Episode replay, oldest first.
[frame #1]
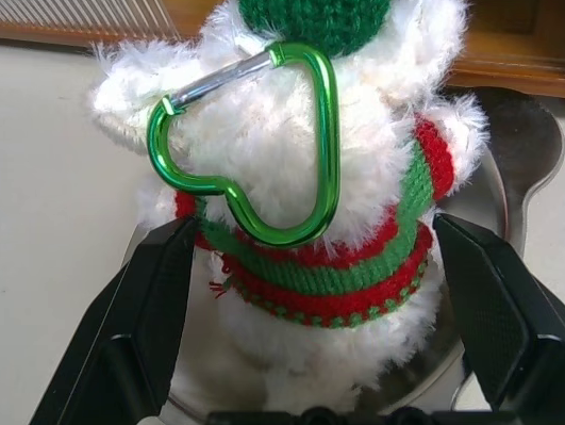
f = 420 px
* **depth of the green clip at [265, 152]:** 4 inches
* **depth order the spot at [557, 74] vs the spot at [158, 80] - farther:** The spot at [557, 74]
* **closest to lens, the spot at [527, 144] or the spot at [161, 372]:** The spot at [161, 372]
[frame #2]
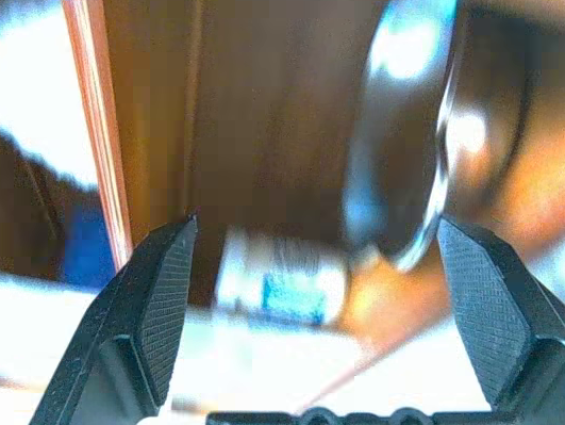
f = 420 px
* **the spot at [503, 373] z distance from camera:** 3 inches
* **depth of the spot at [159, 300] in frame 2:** 3 inches
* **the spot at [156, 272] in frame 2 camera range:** 3 inches
